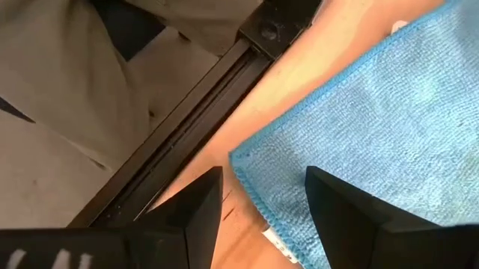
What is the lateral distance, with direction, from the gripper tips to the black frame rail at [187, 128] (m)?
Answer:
left: 0.04 meters
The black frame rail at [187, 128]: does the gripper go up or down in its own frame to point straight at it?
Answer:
up
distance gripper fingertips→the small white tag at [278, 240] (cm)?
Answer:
3 centimeters
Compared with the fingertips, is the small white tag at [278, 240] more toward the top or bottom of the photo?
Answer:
bottom
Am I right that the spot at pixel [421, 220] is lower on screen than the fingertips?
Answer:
yes
